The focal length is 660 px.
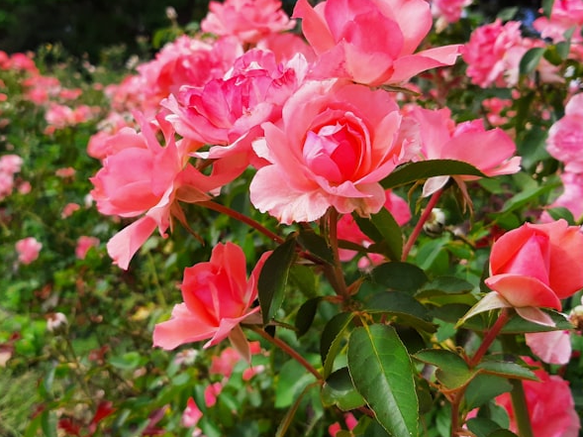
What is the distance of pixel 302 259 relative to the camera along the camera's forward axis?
46cm

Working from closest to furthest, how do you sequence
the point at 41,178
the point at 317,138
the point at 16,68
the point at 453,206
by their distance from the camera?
the point at 317,138 < the point at 453,206 < the point at 41,178 < the point at 16,68

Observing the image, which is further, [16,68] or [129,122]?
[16,68]

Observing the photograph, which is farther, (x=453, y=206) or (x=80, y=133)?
(x=80, y=133)

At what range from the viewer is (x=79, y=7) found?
14.2m

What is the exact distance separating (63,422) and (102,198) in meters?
0.90

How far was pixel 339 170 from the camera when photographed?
385 millimetres

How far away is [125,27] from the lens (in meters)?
14.6

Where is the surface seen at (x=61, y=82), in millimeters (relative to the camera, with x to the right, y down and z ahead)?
(-2146, -1266, 5896)

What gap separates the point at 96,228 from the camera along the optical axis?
1.68m

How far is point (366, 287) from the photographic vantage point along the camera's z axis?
0.51m

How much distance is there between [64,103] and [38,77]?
258mm

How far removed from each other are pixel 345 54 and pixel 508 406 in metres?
0.43

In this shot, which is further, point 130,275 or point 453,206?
point 130,275

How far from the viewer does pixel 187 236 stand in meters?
1.17

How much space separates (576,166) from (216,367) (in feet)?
2.36

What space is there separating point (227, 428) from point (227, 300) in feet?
2.36

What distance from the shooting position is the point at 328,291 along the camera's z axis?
1.13 meters

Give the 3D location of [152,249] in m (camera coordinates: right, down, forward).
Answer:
(-0.33, 0.07, 1.56)

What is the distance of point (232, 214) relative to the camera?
46 cm

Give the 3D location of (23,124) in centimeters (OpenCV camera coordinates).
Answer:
(-143, -50, 336)

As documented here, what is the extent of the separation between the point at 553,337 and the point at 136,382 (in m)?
0.84

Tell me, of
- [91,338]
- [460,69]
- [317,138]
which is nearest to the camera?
[317,138]
